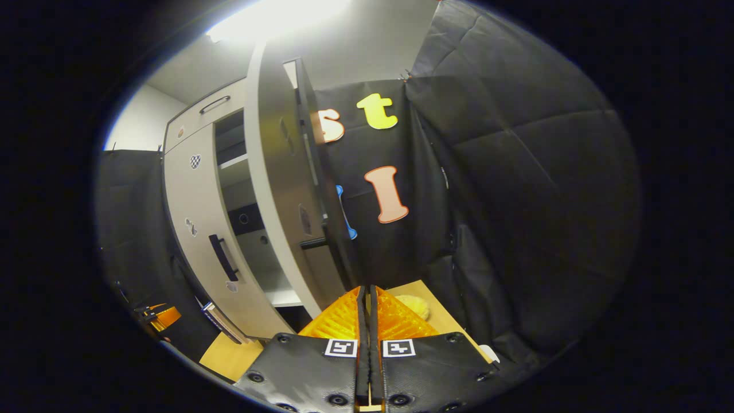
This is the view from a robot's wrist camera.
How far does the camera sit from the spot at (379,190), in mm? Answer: 916 mm.
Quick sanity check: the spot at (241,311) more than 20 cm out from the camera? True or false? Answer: True.
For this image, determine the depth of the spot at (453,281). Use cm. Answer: 94.4 cm.
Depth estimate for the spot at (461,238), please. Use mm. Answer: 903 mm.
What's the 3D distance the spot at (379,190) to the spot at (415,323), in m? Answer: 0.854 m.
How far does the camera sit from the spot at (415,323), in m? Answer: 0.083 m.
